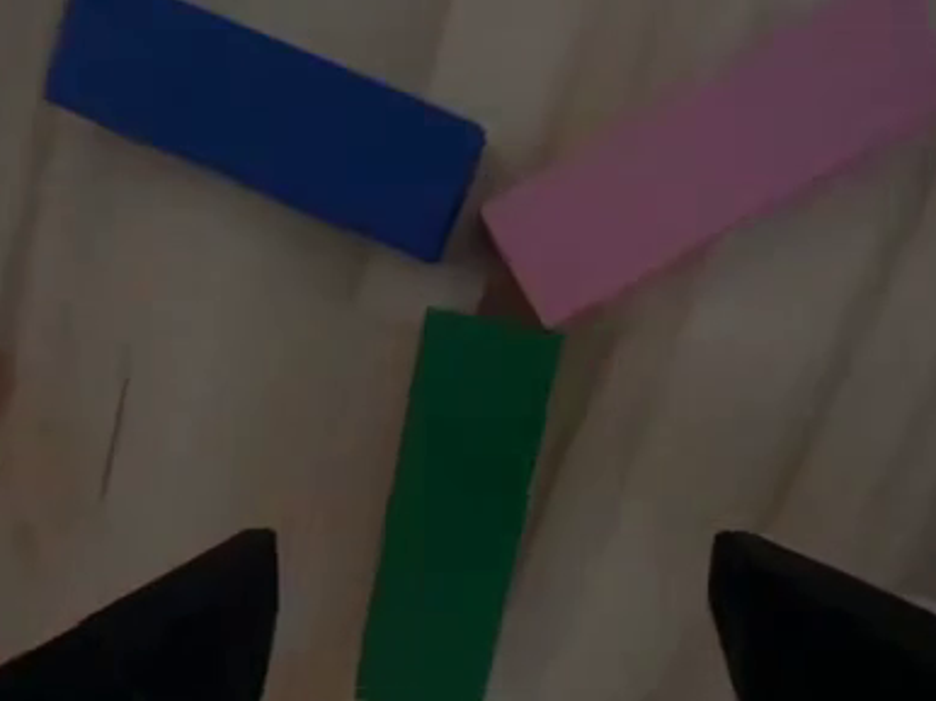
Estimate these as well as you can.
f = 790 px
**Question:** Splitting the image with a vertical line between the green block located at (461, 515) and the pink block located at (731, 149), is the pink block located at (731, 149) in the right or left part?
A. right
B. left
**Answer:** A

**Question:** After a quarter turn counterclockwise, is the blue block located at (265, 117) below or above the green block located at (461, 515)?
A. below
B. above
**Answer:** A

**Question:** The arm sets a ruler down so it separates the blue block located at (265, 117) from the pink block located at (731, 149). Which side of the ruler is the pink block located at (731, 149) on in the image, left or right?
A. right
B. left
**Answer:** A

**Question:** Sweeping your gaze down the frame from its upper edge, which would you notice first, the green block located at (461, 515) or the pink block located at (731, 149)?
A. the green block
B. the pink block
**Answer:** B

